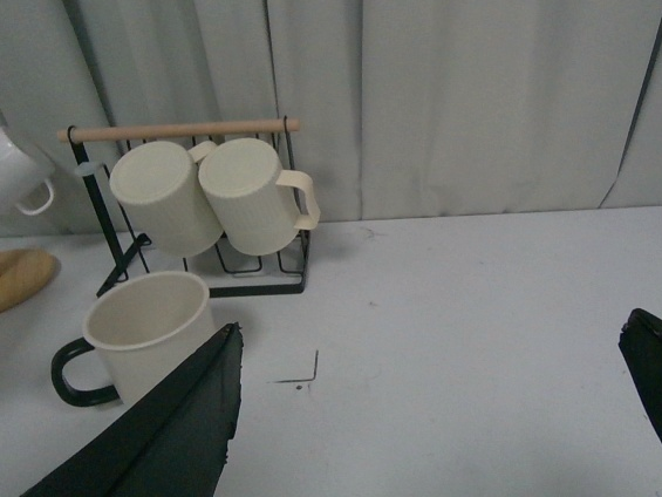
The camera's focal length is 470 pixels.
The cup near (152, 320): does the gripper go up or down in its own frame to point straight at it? down
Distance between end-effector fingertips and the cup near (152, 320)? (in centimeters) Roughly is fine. 40 cm
